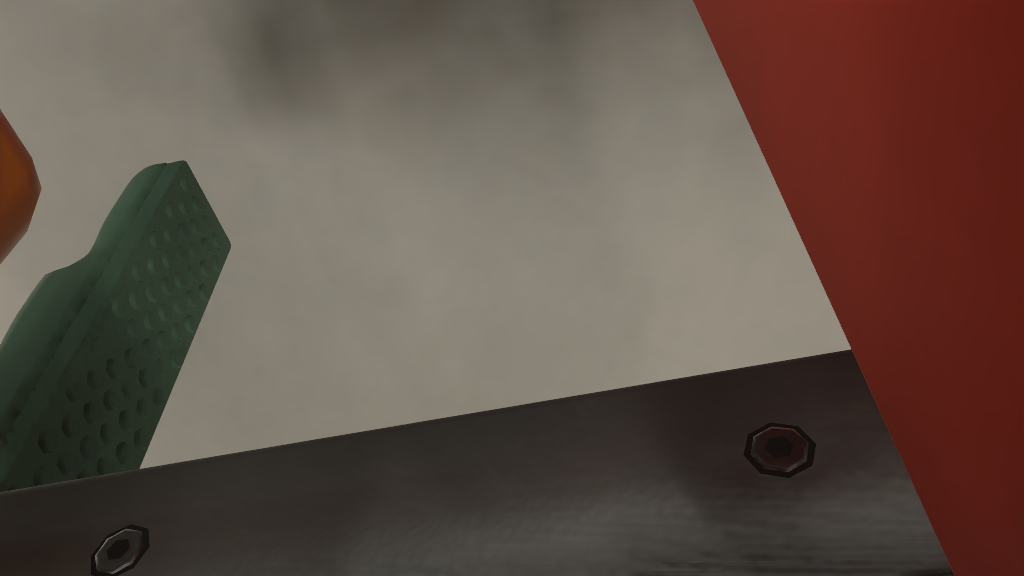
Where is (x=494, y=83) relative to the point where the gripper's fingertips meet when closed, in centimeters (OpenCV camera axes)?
(-0.2, -1.9, 3.6)

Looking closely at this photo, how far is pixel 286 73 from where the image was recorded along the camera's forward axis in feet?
0.61

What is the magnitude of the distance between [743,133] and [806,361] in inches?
5.44

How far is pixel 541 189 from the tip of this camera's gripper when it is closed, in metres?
0.05

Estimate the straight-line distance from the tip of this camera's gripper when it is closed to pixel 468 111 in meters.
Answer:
0.04

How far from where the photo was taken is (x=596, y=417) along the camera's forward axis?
6.5 cm

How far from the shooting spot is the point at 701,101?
18.9 centimetres

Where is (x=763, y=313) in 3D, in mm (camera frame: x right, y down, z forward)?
(67, 7, 226)

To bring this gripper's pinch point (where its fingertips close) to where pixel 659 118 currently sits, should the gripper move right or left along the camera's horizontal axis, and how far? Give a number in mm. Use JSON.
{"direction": "right", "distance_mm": 35}

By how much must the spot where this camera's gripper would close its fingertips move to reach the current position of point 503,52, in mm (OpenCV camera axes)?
(0, -25, 32)

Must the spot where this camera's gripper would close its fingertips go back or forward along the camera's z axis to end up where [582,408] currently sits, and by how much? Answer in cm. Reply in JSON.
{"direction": "back", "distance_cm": 8.4}

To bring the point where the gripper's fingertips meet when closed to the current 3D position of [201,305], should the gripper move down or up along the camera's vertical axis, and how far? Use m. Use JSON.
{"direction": "down", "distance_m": 0.029}

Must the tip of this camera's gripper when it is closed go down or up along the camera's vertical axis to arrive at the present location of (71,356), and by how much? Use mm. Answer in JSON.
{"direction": "down", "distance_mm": 35}

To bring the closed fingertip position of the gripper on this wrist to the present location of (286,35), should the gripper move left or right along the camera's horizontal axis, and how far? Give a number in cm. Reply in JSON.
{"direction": "left", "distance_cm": 4.6}

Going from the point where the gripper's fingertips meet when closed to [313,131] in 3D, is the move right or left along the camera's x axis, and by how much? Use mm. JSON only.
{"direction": "left", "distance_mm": 44}

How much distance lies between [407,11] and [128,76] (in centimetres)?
6.4

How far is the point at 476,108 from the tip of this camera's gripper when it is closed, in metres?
0.04

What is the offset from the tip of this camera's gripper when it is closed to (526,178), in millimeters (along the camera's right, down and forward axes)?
(5, 0, 51)

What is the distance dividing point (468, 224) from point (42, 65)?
3.94 inches

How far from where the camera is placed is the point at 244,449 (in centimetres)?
26.1
